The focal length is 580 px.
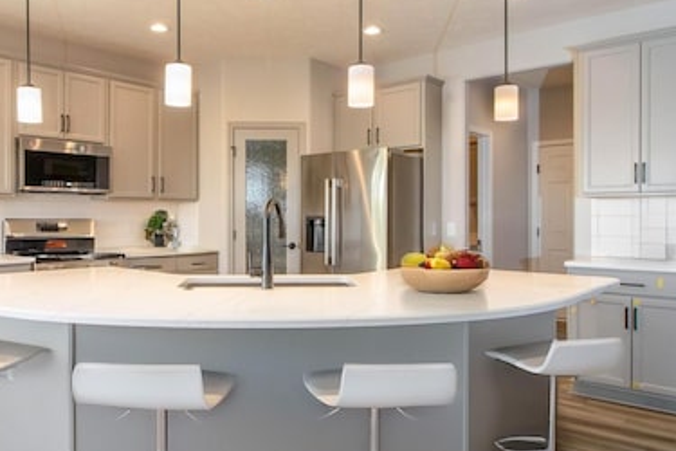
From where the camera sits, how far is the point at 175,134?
5265 mm

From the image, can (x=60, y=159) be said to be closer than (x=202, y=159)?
Yes

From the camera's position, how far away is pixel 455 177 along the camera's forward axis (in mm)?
5359

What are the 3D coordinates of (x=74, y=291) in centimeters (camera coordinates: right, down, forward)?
(-105, 26, 221)

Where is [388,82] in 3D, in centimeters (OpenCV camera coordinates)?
(44, -130, 538)

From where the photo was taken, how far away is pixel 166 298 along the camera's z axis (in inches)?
82.7

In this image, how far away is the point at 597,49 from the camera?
4273 millimetres

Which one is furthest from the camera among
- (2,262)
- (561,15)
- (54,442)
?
(561,15)

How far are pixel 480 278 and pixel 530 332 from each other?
0.55 meters

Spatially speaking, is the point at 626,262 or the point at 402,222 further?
the point at 402,222

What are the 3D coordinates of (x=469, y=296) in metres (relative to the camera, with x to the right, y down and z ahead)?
(0.50, 0.28, 2.33)

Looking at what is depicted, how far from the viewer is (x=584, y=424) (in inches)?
142

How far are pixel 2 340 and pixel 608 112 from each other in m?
3.99

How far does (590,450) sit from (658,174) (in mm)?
1924

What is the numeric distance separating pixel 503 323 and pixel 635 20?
305 centimetres

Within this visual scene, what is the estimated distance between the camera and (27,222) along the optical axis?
4.42m

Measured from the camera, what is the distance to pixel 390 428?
7.44ft

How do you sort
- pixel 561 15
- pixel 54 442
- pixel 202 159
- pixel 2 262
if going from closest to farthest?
pixel 54 442, pixel 2 262, pixel 561 15, pixel 202 159

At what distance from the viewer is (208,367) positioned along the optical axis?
6.98ft

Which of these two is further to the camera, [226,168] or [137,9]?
[226,168]

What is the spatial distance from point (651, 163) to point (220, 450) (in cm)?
341

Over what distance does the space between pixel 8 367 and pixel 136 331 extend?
47cm

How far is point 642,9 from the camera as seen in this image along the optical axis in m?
4.41
